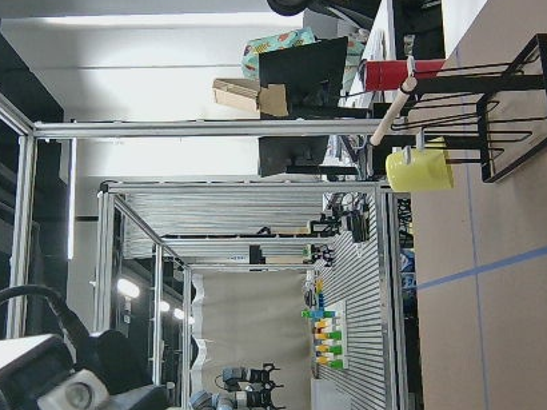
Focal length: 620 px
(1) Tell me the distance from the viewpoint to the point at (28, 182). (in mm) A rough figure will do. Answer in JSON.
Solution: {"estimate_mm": 1446}
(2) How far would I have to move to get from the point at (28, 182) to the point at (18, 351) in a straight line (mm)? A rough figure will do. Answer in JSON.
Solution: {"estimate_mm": 1334}
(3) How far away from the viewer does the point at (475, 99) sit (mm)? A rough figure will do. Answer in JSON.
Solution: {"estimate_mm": 1031}
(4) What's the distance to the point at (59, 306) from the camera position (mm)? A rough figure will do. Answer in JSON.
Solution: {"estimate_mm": 352}
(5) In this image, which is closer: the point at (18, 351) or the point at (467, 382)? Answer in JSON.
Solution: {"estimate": "point at (18, 351)"}
